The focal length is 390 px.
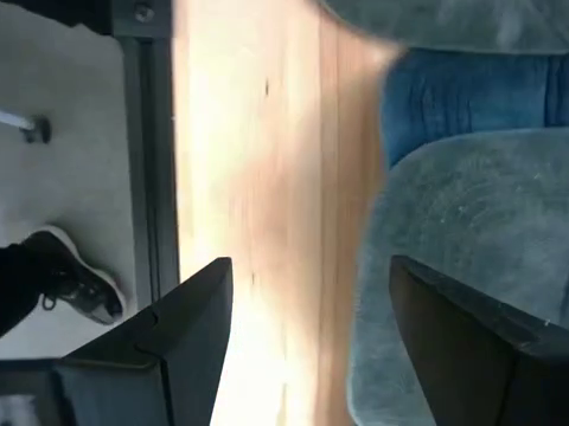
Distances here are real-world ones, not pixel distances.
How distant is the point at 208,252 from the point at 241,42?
10.1 centimetres

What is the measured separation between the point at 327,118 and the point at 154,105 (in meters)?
0.082

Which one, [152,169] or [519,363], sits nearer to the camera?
[519,363]

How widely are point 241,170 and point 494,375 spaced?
14.3 centimetres

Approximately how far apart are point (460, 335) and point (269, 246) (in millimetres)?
132

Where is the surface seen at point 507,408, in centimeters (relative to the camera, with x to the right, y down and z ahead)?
(3.6, 3.1, 6.1)

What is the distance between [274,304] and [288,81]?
0.114m

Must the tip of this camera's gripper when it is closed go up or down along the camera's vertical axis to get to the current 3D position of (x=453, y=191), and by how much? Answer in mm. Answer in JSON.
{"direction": "up", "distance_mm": 25}

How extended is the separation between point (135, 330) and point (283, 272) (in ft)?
0.466

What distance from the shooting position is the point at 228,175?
0.607 feet

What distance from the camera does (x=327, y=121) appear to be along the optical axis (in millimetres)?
192

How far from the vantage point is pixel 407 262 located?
0.329 feet

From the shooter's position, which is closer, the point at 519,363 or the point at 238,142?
the point at 519,363

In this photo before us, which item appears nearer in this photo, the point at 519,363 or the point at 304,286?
the point at 519,363

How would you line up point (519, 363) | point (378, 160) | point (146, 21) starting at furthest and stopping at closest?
point (378, 160) → point (146, 21) → point (519, 363)

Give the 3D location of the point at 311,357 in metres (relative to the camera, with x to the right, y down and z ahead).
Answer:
(0.015, 0.081, 0.217)

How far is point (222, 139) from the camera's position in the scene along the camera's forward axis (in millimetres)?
181

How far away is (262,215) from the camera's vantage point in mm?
194

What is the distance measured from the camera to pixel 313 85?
18.7 cm

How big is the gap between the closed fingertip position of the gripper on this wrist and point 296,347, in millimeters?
118

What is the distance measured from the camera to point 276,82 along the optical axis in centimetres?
18.3

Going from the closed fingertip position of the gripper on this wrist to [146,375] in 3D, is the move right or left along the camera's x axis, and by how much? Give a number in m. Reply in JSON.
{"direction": "left", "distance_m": 0.028}

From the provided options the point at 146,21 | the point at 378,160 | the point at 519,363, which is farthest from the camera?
the point at 378,160

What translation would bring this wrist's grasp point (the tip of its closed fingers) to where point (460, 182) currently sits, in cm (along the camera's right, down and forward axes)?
(4.7, -2.8, 1.6)

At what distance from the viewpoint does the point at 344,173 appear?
0.199m

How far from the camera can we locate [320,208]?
0.201m

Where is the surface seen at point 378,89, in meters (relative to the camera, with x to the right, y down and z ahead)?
(0.048, -0.063, 0.194)
